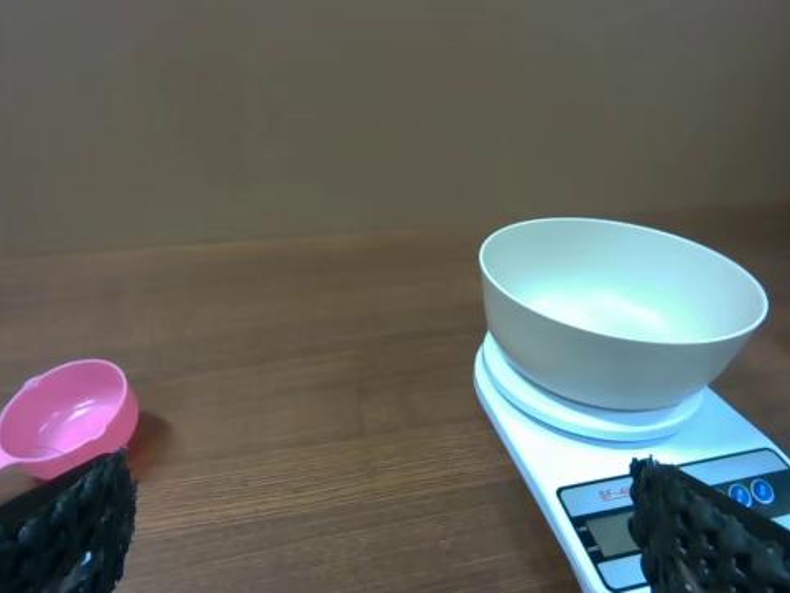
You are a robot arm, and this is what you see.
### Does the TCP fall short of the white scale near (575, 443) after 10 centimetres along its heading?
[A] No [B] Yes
[B]

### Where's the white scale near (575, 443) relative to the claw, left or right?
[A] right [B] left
[A]

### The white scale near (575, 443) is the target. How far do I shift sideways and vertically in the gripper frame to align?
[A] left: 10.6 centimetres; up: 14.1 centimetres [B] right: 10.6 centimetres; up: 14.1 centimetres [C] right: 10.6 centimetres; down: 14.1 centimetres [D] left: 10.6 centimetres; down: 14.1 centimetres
[C]

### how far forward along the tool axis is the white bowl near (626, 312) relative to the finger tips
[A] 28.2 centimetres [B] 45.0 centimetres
[A]

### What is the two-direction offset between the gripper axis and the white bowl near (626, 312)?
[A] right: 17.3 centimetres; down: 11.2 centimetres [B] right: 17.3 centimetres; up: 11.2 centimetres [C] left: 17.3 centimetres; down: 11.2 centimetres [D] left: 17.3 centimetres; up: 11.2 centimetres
[A]

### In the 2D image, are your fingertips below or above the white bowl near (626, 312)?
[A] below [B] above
[A]

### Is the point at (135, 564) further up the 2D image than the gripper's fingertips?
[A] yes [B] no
[B]

